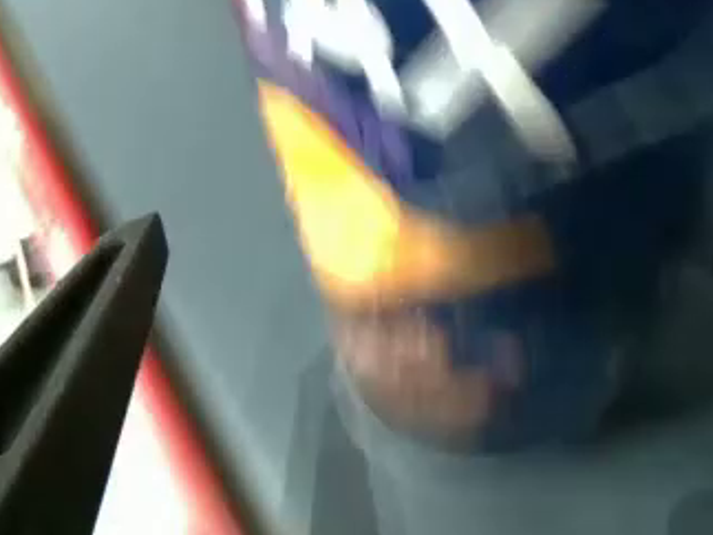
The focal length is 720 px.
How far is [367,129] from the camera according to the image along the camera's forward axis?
0.095m

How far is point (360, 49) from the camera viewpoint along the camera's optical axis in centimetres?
8.8

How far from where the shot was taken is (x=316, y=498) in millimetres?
174

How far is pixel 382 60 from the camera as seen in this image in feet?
0.286

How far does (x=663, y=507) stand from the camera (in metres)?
0.162

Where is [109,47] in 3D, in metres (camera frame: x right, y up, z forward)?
(-0.090, 0.082, 0.278)

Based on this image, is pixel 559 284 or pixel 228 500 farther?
pixel 228 500

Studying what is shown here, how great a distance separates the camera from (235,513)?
0.175 metres

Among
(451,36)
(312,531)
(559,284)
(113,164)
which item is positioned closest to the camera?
(451,36)

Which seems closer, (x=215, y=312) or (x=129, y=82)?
(x=215, y=312)

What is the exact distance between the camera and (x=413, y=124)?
0.090m

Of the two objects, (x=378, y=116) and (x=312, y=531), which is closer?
(x=378, y=116)

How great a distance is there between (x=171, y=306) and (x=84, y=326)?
0.373 ft

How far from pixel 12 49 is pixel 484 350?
0.243m

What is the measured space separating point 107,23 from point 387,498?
8.41 inches

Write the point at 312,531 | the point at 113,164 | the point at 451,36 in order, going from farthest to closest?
the point at 113,164 > the point at 312,531 > the point at 451,36

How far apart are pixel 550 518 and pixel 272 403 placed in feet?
0.240

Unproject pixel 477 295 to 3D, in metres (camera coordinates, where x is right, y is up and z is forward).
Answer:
(0.018, -0.004, 0.107)

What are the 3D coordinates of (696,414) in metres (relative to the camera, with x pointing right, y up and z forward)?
(0.082, -0.035, 0.172)

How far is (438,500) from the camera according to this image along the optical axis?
6.65 inches

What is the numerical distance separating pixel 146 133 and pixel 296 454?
12.7 cm

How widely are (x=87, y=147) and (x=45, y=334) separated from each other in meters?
0.169

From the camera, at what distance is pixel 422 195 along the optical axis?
0.316 ft
